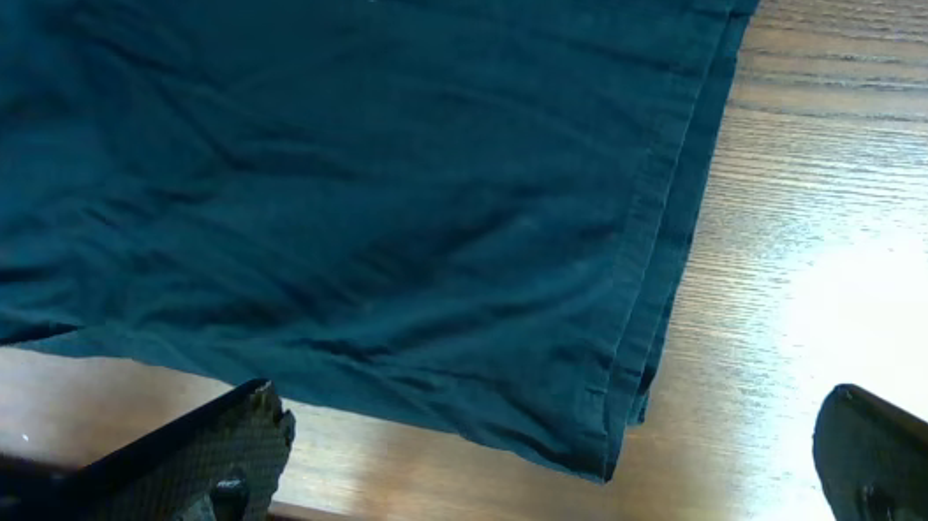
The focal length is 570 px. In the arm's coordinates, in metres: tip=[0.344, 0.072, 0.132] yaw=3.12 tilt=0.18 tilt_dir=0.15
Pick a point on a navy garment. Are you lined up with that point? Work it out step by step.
Navy garment: pixel (358, 95)
Where the gripper would land: (617, 134)
Error right in the image ≈ -0.105 m
Error up in the image ≈ 0.010 m
Image right, in the arm's axes = (cos(yaw), sin(yaw)) = (cos(3.12), sin(3.12)) = (-1.000, 0.022)
Image up, in the arm's axes = (-sin(yaw), cos(yaw)) = (-0.022, -1.000)
Move = error right · image right + error up · image up = -0.105 · (-1.000, 0.022) + 0.010 · (-0.022, -1.000) = (0.105, -0.012) m
New position = tip + move = (0.344, 0.072) + (0.105, -0.012) = (0.449, 0.060) m
Distance to move = √(0.105² + (-0.012)²) = 0.106 m
Lined up (within 0.02 m)? 0.106 ≥ 0.02, so no
